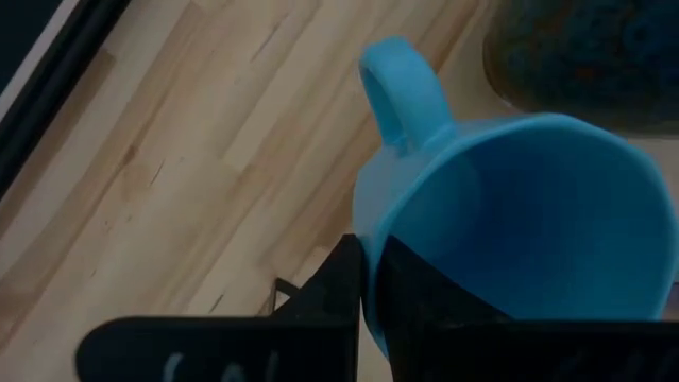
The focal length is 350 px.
Query: What distance separates the handle at (397, 90) from the camera? I need it in cm. No need to be exact. Leave out the unit.
Result: 9
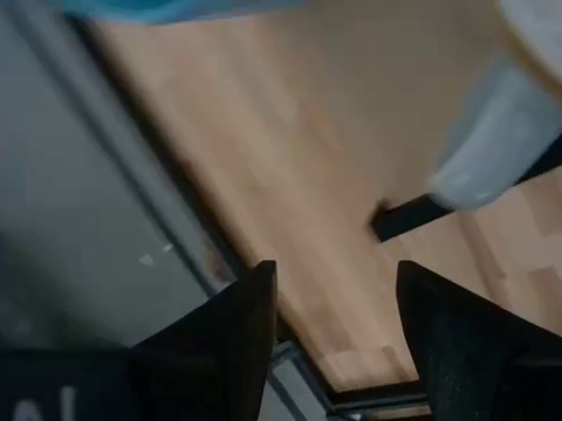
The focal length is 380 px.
Query: What distance separates the point at (109, 47) from the camera? I need it in cm. No need to be exact. Leave out the unit.
Result: 40
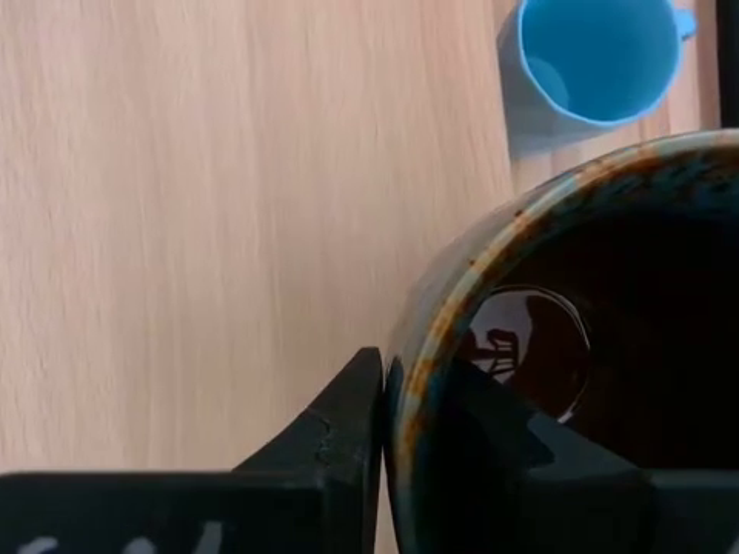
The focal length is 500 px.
Query: What distance separates the dark brown mug at (628, 308) from the camera? I need it in cm. No need to be exact. Leave out the unit.
Result: 16
